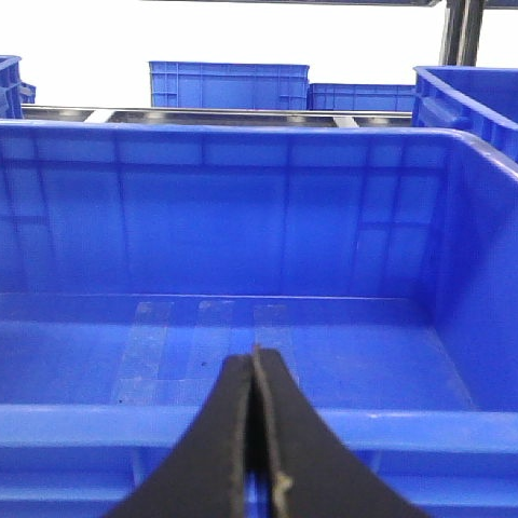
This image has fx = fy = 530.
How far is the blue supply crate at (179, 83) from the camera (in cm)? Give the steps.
Real size ≈ 36.0 cm
Edge pixels: (152, 83), (307, 88)
Apparent size = sqrt((307 - 152)^2 + (88 - 83)^2) = 155 px
Depth = focal length * real size / apparent size = 530 * 36.0 / 155 = 123.1 cm
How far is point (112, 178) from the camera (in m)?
0.42
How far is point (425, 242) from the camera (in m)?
0.45
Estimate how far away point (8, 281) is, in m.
0.47
